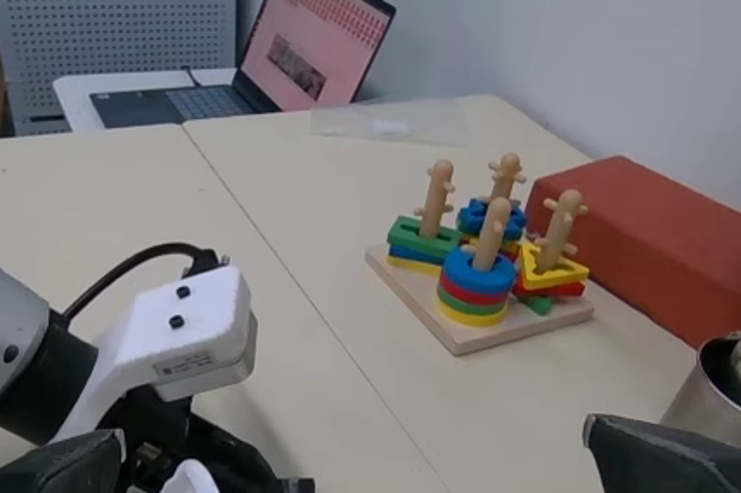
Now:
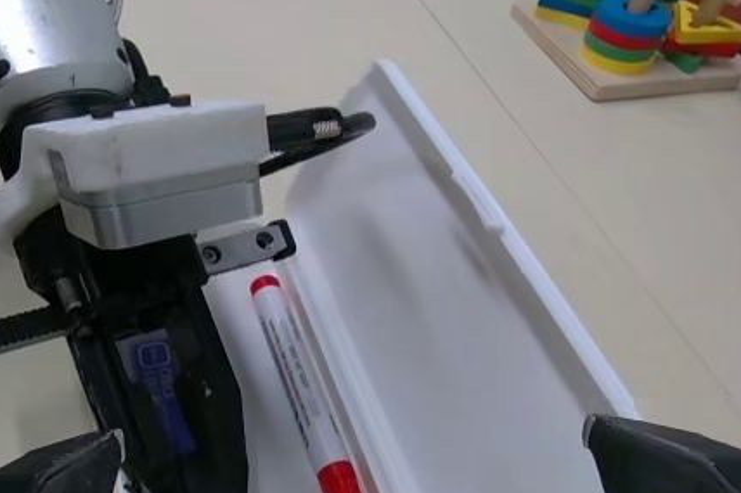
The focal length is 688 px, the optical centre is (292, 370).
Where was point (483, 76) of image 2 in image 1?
[342, 341]
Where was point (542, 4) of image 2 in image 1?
[393, 254]
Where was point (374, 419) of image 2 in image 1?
out of view
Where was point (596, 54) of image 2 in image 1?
[451, 308]
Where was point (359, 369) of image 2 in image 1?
out of view
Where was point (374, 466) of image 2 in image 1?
out of view
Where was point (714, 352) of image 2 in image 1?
out of view
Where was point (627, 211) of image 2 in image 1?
out of view
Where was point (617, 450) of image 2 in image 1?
on the gripper
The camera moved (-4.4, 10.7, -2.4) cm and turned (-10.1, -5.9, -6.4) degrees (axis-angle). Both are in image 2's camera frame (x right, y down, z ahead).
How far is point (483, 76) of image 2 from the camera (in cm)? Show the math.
Same point in image 1: (342, 341)
Lens distortion: small
Without the rotation = (342, 341) rotated by (10.1, 5.9, 6.4) degrees = (426, 226)
Parallax in y = 226 - 76 = 150 px
Pixels from centre = 226 - 370 = -144 px
Depth = (focal length × move down - pixels from centre × move ahead) / parallax = (688 × 10.7 - (-144) × (-2.4)) / 150 = (7361.6 - 345.6) / 150 = 7016 / 150 = 46.8 cm
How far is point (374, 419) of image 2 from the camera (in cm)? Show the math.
Same point in image 1: out of view, so can't triangulate
Estimated depth ≈ 25.1 cm
